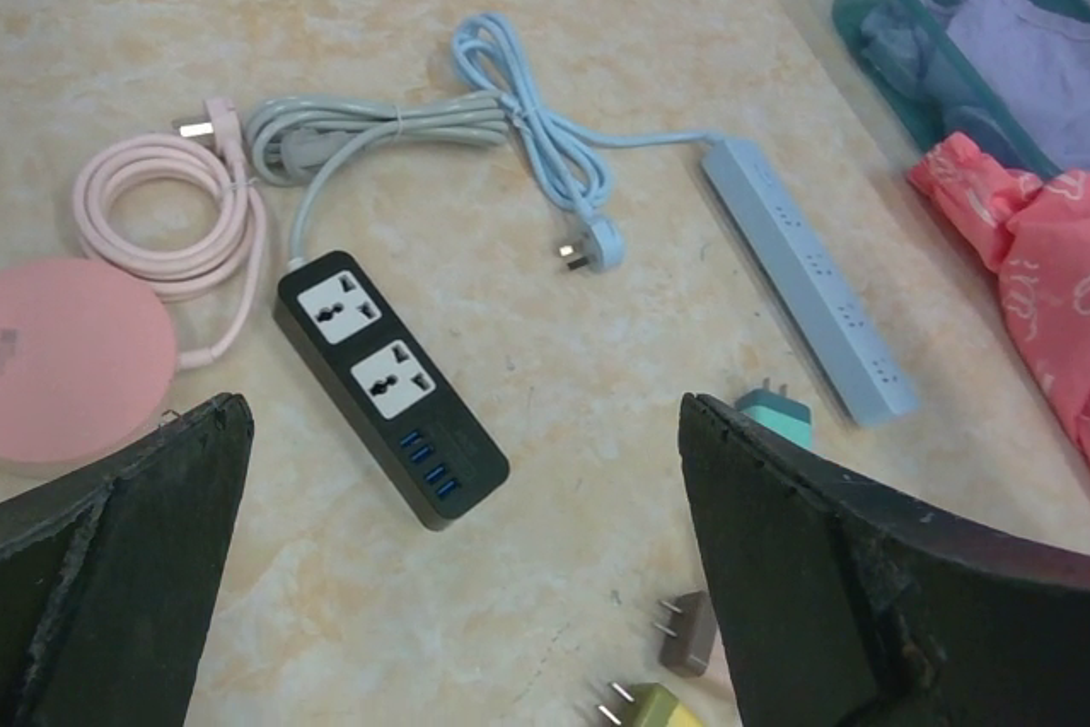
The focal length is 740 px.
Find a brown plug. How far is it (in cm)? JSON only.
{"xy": [691, 633], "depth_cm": 37.7}
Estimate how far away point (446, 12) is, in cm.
58.6
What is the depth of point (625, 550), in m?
0.415
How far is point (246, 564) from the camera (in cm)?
35.9
